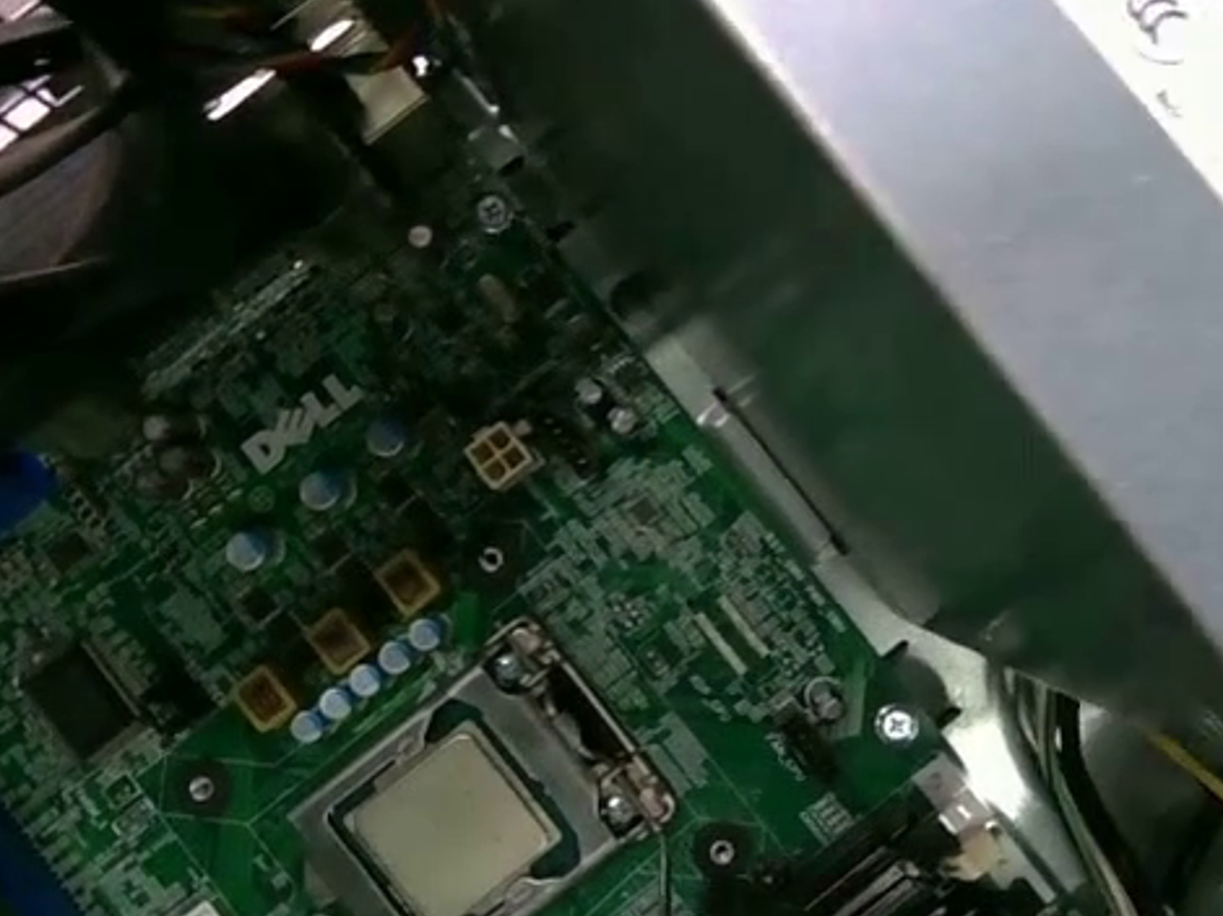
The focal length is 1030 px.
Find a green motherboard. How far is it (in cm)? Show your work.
Location: (391, 633)
Opposite edges: (87, 914), (696, 433)
Size in the image = sqrt((696 - 87)^2 + (914 - 433)^2) = 776 px
Physical size ≈ 15.8 cm
Distance from the camera = focal length * physical size / size in the image = 1030 * 15.8 / 776 = 21.0 cm
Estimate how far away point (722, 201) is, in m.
0.104
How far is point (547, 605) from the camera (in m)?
0.210
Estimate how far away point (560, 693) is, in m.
0.207
